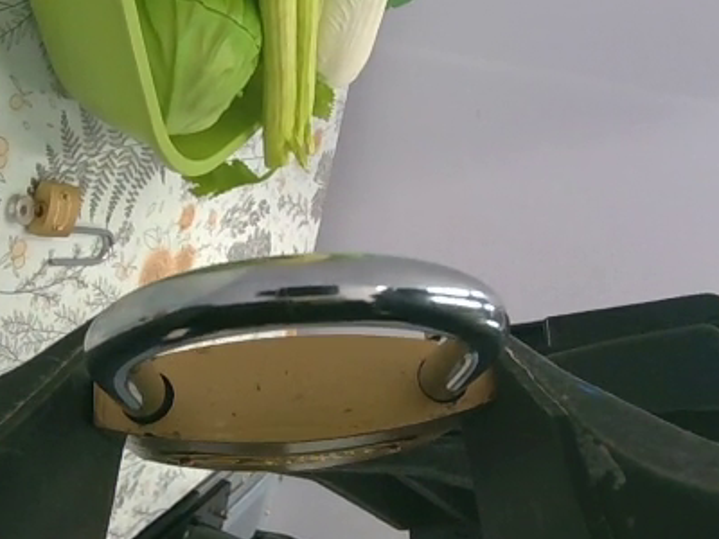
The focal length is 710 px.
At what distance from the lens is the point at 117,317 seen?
9.4 centimetres

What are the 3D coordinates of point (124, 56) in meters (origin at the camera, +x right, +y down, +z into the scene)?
(-0.102, -0.092, 0.295)

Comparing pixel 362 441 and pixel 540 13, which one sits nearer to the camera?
pixel 362 441

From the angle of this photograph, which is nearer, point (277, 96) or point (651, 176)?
point (277, 96)

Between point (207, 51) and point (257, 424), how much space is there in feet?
0.841

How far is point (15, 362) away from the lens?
0.387 meters

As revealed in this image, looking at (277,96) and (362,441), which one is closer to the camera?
(362,441)

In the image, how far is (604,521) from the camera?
0.250 ft

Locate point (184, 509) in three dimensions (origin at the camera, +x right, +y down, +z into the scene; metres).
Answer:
(-0.170, 0.233, 0.679)

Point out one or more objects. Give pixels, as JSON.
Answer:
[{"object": "padlock", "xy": [283, 392]}]

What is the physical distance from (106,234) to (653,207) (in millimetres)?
617

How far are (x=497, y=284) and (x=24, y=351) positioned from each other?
58.9 centimetres

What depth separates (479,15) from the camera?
83.2 centimetres

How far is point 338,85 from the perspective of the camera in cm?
44.5

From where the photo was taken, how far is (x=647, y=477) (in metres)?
0.069

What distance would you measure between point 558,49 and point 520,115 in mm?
85

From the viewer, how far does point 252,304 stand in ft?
0.278

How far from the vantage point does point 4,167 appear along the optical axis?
34.1 centimetres
